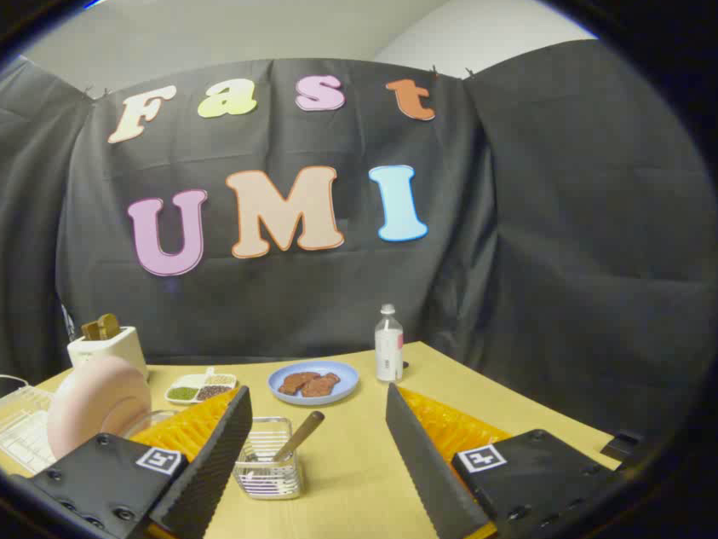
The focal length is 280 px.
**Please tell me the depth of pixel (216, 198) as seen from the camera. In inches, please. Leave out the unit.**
30.3

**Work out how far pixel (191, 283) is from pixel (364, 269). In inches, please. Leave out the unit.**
22.3

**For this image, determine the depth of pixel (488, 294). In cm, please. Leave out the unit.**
100.5

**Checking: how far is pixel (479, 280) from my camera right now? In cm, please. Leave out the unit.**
98.4

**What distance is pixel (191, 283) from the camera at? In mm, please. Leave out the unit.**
763

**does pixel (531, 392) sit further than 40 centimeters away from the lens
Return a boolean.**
True

